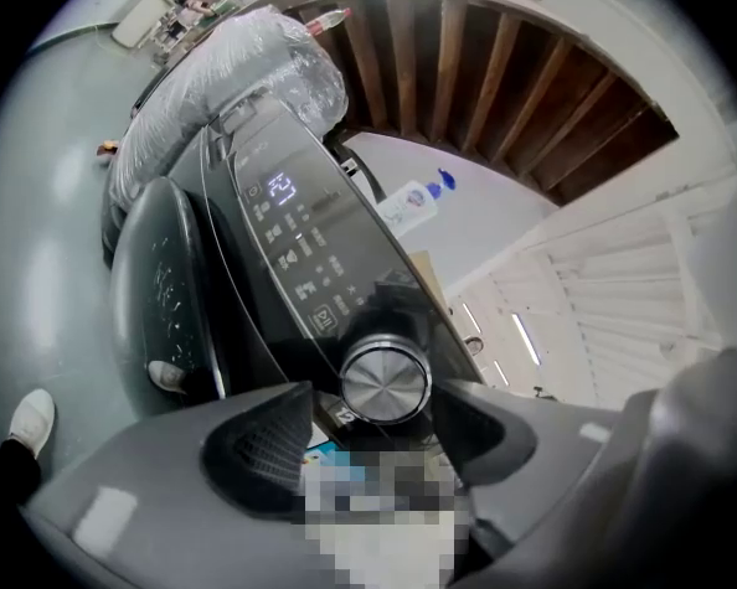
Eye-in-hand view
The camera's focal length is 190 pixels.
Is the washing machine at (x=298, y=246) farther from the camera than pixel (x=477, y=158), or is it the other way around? The farther one is pixel (x=477, y=158).
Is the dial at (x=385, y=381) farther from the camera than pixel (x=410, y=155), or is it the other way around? The farther one is pixel (x=410, y=155).
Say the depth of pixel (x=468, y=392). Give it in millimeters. Maybe 66 millimeters.
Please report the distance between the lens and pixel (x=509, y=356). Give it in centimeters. It's about 340.2 centimeters away.
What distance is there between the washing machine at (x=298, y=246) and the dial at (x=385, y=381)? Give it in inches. Around 4.6 inches.
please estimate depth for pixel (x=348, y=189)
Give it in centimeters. Close to 13.5 centimeters.
